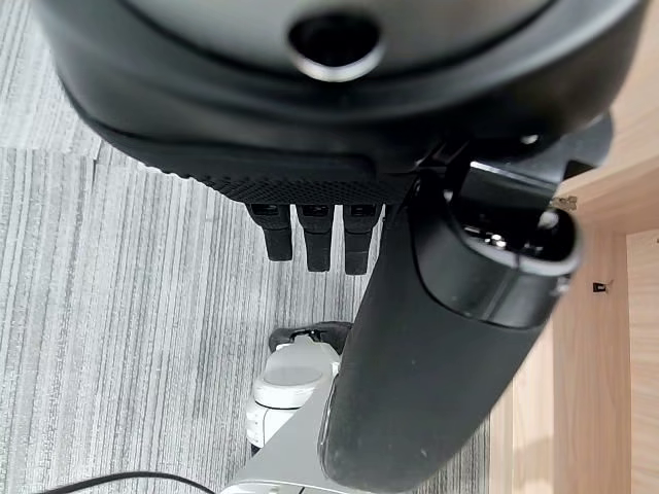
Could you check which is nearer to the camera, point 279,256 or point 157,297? Point 279,256 sits closer.
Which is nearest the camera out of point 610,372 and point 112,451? Point 112,451 is in front.
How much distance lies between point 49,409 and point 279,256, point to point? Approximately 57 centimeters.
